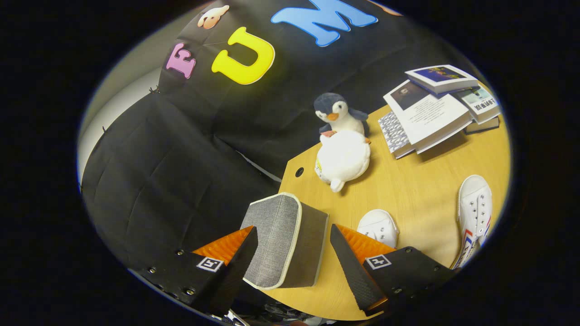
How far from the camera would you say the desk @ (408, 190) is? Answer in centimetres. (Use null if it's out of view.)

~25.4 cm

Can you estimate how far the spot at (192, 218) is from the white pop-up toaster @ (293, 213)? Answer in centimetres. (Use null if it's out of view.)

null

Which of the spot at (185, 227) and the spot at (290, 253) is at the greater distance from the camera?

The spot at (185, 227)

Tell me the distance from the viewpoint to the grey storage box. Answer in centimetres. (Use null if it's out of view.)

~25.6 cm

